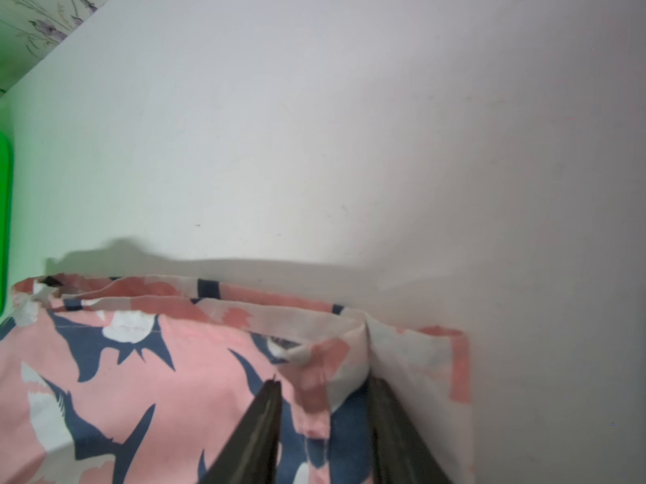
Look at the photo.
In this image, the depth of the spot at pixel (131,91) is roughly 173 mm.
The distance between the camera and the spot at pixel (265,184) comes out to 121 mm.
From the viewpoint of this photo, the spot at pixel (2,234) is 266 mm away.
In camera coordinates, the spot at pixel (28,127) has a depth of 254 mm.
